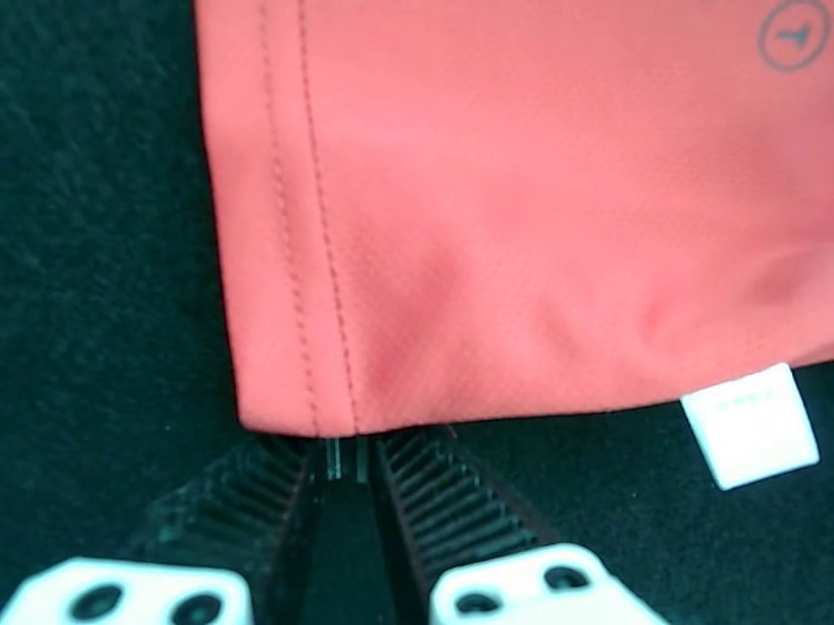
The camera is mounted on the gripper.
In reality, the white tag is 2.3 cm wide.
The white tag appears at a camera distance of 12.3 cm.
From the viewpoint of this photo, the red shirt is 11.1 cm away.
